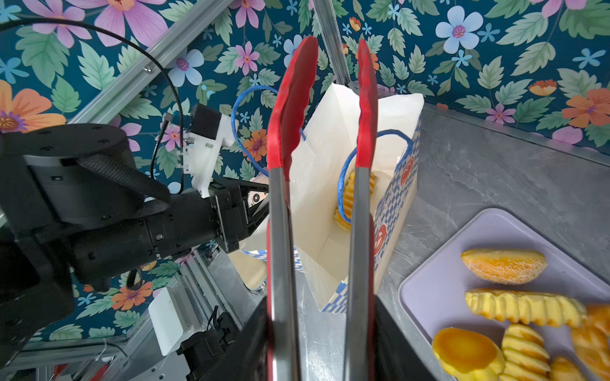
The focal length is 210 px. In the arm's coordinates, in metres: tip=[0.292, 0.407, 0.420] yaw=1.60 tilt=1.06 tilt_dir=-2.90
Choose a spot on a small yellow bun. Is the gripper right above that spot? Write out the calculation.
Small yellow bun: at (500, 266)
Going straight down, the gripper lands at: (316, 305)
Gap right in the image: about 0.189 m
Gap up in the image: about 0.066 m
Image right, in the arm's axes = (cos(yaw), sin(yaw)) = (cos(1.60), sin(1.60)) = (-0.029, 1.000)
Image up, in the arm's axes = (-sin(yaw), cos(yaw)) = (-1.000, -0.029)
Move = gap right * image right + gap up * image up = 0.189 * (-0.029, 1.000) + 0.066 * (-1.000, -0.029) = (-0.071, 0.187) m
Goal = tip + move = (0.292, 0.407) + (-0.071, 0.187) = (0.221, 0.594) m
Length of the move = sqrt((-0.071)^2 + 0.187^2) = 0.200 m
Lined up (within 0.02 m)? 0.200 >= 0.02, so no
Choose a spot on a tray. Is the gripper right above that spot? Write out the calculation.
Tray: at (430, 291)
Going straight down, the gripper lands at: (316, 305)
Gap right in the image: about 0.083 m
Gap up in the image: about 0.043 m
Image right, in the arm's axes = (cos(yaw), sin(yaw)) = (cos(1.60), sin(1.60)) = (-0.029, 1.000)
Image up, in the arm's axes = (-sin(yaw), cos(yaw)) = (-1.000, -0.029)
Move = gap right * image right + gap up * image up = 0.083 * (-0.029, 1.000) + 0.043 * (-1.000, -0.029) = (-0.045, 0.082) m
Goal = tip + move = (0.292, 0.407) + (-0.045, 0.082) = (0.247, 0.489) m
Length of the move = sqrt((-0.045)^2 + 0.082^2) = 0.094 m
Lined up (within 0.02 m)? 0.094 >= 0.02, so no
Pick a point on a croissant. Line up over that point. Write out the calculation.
Croissant: at (551, 310)
Going straight down, the gripper lands at: (316, 305)
Gap right in the image: about 0.227 m
Gap up in the image: about 0.006 m, after correcting for the viewing angle (in raw pixels, the point is below the landing spot)
Image right, in the arm's axes = (cos(yaw), sin(yaw)) = (cos(1.60), sin(1.60)) = (-0.029, 1.000)
Image up, in the arm's axes = (-sin(yaw), cos(yaw)) = (-1.000, -0.029)
Move = gap right * image right + gap up * image up = 0.227 * (-0.029, 1.000) + 0.006 * (-1.000, -0.029) = (-0.013, 0.227) m
Goal = tip + move = (0.292, 0.407) + (-0.013, 0.227) = (0.279, 0.634) m
Length of the move = sqrt((-0.013)^2 + 0.227^2) = 0.227 m
Lined up to begin with (within 0.02 m)? 0.227 >= 0.02, so no
